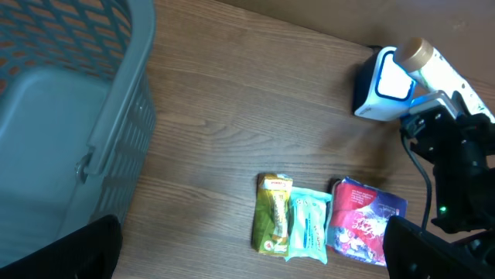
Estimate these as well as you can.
* **fingertip approach distance the grey plastic shopping basket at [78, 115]:** 0.327 m
* **side offset from the fingertips to the grey plastic shopping basket:** Left 0.289 m
